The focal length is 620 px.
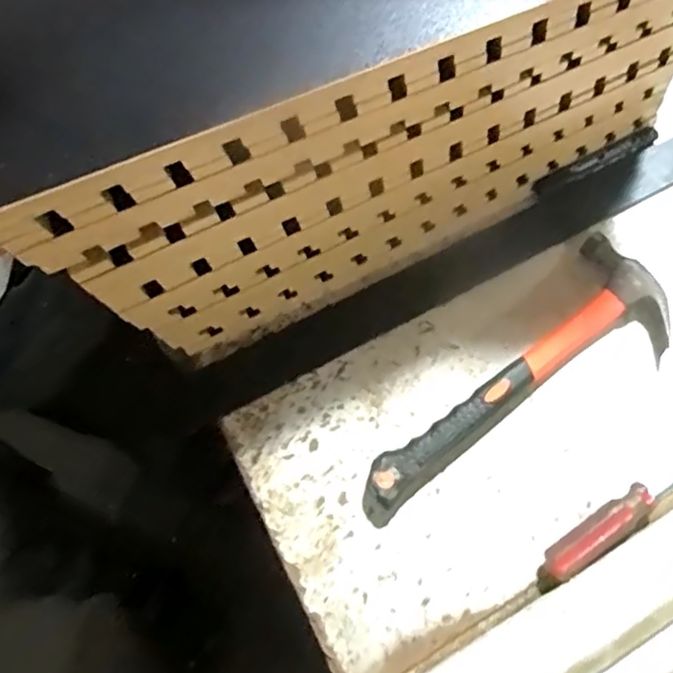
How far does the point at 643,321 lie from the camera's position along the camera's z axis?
0.45 meters

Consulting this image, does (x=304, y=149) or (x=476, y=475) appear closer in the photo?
(x=304, y=149)

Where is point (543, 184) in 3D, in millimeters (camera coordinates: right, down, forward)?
(179, -131, 501)

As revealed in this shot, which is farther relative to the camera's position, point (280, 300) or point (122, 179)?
point (280, 300)

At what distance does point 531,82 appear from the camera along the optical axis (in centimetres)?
37.3

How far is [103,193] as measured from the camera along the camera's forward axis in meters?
0.32

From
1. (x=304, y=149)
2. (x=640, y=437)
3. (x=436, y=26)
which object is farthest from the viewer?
(x=640, y=437)

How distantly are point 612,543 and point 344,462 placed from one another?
18.8cm

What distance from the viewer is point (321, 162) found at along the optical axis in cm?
36.1

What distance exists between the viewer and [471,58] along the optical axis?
0.32 m

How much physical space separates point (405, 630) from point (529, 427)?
0.515 ft

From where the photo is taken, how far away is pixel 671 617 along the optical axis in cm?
36.9

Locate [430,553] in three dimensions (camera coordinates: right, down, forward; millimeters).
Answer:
(66, 143, 425)

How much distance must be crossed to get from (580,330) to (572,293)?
4.1 cm

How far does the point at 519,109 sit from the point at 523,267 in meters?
0.14

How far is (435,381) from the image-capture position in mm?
468

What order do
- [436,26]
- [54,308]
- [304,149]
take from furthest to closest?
[54,308]
[304,149]
[436,26]

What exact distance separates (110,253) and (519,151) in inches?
11.25

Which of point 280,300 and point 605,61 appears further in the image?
point 280,300

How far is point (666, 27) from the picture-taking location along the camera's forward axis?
376 mm

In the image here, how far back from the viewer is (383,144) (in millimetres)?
368

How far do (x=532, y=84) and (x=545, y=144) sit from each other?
88 millimetres

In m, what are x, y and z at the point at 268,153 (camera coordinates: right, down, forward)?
(-0.035, -0.099, 0.332)
